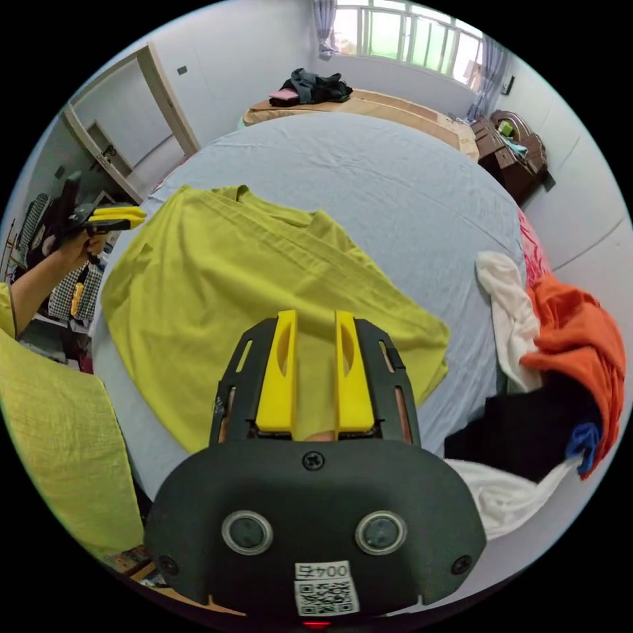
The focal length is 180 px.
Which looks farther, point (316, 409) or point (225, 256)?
point (225, 256)

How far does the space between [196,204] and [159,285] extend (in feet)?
0.772

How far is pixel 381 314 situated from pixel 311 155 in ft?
1.604

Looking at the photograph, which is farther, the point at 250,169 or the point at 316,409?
the point at 250,169

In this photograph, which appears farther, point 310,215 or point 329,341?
point 310,215

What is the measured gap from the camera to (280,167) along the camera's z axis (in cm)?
38.7

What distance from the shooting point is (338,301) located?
0.298 metres

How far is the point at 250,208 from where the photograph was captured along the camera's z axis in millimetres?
353

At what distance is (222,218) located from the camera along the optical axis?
13.82 inches

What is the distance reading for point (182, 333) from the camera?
298mm

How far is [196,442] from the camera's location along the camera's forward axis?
0.255 m

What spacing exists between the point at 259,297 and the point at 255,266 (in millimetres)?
64

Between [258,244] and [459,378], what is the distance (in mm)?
458

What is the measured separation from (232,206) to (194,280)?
0.199 metres

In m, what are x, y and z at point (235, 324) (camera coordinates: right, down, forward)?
(-0.143, 0.005, 0.299)

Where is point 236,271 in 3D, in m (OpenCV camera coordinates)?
(-0.154, -0.095, 0.320)

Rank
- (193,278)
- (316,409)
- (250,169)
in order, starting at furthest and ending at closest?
(250,169) → (193,278) → (316,409)

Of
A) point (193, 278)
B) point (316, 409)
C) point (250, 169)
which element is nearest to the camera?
point (316, 409)

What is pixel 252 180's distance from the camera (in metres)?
0.379

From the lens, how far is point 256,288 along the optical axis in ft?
1.019

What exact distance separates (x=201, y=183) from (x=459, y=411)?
2.786 feet

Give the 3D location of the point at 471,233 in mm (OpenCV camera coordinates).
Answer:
(380, -219, 330)

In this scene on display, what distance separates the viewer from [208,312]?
30.5 centimetres
